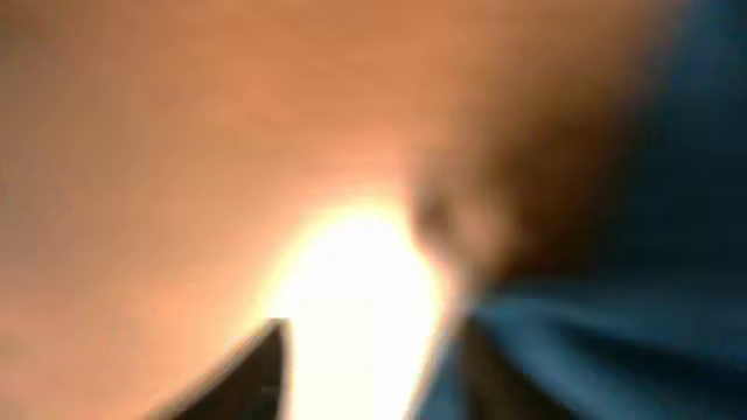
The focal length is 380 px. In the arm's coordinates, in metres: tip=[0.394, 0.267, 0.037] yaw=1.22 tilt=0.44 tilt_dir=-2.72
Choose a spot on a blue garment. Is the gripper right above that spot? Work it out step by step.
Blue garment: pixel (626, 342)
Spot straight below the gripper: (408, 291)
Error right in the picture ≈ 0.068 m
Error up in the picture ≈ -0.008 m
Picture right, in the arm's axes = (cos(yaw), sin(yaw)) = (cos(1.22), sin(1.22)) = (0.344, 0.939)
Picture up, in the arm's axes = (-sin(yaw), cos(yaw)) = (-0.939, 0.344)
Move = error right × picture right + error up × picture up = 0.068 × (0.344, 0.939) + (-0.008) × (-0.939, 0.344) = (0.031, 0.061) m
Goal = tip + move = (0.394, 0.267) + (0.031, 0.061) = (0.425, 0.328) m
Length of the move = √(0.031² + 0.061²) = 0.068 m
Lined up (within 0.02 m)? 0.068 ≥ 0.02, so no
